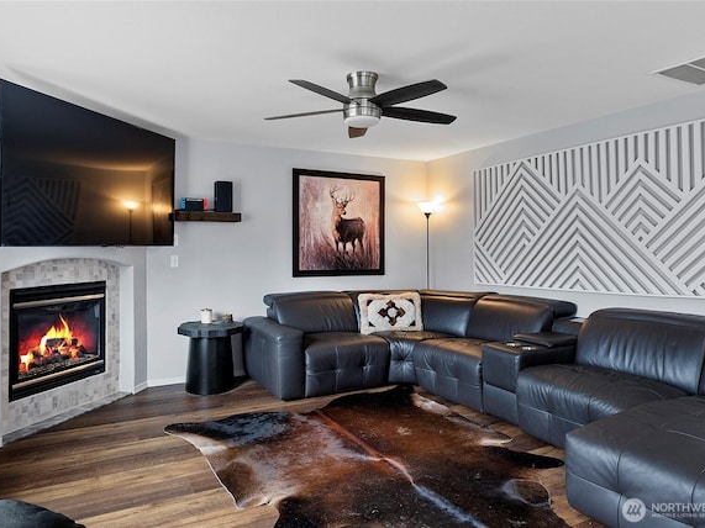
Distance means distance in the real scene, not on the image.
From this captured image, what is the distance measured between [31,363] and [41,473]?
1.17m

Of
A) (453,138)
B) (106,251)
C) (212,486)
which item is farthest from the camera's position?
(453,138)

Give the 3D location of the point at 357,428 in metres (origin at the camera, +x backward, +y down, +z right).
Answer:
(-3.36, 1.18, 0.03)

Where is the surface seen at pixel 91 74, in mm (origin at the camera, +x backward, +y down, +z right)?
(-2870, -1177, -1618)

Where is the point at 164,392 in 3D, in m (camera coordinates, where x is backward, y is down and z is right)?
(-4.21, 1.17, -1.70)

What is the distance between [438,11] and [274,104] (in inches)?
64.3

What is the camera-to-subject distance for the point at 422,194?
589 cm

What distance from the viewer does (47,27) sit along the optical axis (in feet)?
7.40

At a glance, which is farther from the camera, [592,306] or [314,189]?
[314,189]

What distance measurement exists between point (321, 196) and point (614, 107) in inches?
112

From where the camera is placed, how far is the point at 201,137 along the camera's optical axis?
14.8 feet

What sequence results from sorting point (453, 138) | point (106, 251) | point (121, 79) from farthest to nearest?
point (453, 138) > point (106, 251) > point (121, 79)

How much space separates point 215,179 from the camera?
4.69 meters

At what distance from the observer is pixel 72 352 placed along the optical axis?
387 cm

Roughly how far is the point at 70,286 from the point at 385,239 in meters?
3.33

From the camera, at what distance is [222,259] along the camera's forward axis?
473cm

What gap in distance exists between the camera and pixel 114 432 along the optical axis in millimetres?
3275

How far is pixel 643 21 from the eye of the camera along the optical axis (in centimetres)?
229

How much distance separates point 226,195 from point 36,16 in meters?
2.47

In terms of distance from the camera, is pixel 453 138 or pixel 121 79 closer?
pixel 121 79

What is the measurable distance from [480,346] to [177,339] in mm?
2847

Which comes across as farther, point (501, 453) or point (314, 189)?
point (314, 189)

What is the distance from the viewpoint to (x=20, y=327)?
11.2 ft
